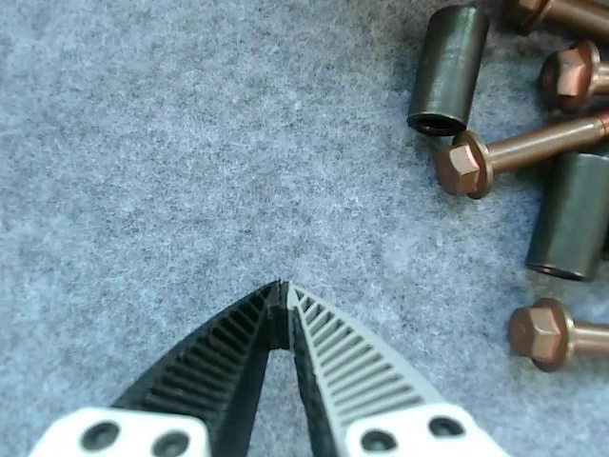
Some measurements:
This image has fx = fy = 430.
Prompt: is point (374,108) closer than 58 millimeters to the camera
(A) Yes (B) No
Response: (B) No

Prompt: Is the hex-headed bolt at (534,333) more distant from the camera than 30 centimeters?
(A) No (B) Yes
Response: (A) No

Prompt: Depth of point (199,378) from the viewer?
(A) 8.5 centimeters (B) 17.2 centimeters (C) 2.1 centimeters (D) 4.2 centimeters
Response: (A) 8.5 centimeters

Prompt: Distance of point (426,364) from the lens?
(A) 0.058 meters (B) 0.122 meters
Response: (B) 0.122 meters

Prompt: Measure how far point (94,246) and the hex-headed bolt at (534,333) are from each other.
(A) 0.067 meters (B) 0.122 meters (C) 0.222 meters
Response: (B) 0.122 meters

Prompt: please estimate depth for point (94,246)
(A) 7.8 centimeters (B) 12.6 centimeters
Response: (B) 12.6 centimeters

